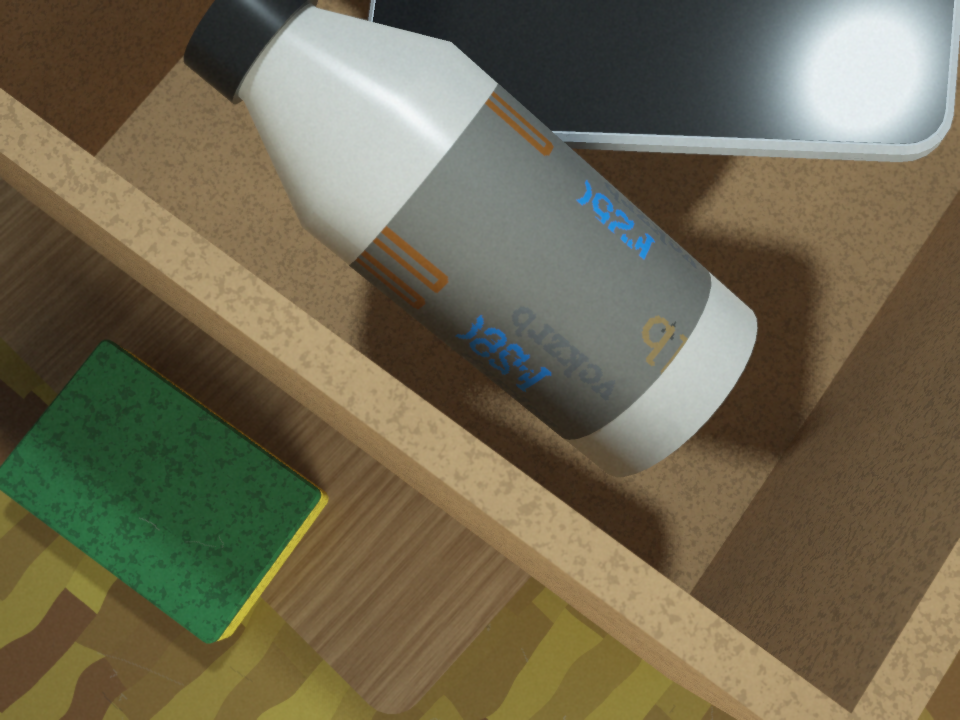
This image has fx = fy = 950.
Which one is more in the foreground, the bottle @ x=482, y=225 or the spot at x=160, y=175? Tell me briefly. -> Closer: the bottle @ x=482, y=225
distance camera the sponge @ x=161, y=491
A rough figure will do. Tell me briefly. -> About 0.32 m.
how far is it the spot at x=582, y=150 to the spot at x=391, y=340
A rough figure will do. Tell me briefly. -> Looks like 0.11 m.
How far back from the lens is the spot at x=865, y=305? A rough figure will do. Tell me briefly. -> Depth: 0.37 m.
